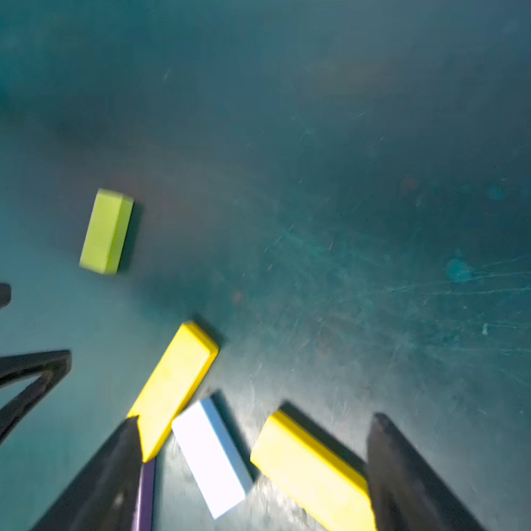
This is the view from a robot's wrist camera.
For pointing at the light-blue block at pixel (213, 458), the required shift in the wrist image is down.
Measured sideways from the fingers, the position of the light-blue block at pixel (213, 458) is 0.9 inches to the left.
